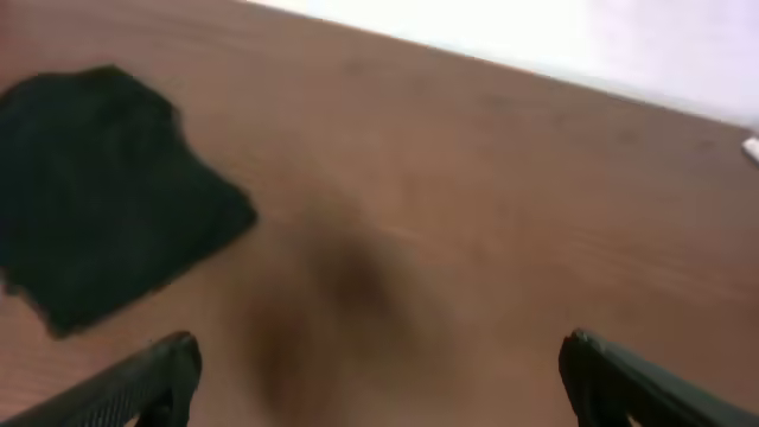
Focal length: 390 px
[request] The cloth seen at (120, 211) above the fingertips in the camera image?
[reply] Yes.
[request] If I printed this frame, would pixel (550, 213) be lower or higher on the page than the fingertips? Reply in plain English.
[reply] Pixel (550, 213) is higher in the frame.
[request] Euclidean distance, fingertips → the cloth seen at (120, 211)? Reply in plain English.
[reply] The distance from the fingertips to the cloth seen at (120, 211) is 25.9 centimetres.
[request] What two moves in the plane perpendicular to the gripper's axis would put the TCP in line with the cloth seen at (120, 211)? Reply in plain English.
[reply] The alignment correction needed for the cloth seen at (120, 211) in the gripper frame is 18.7 centimetres left and 4.6 centimetres down.
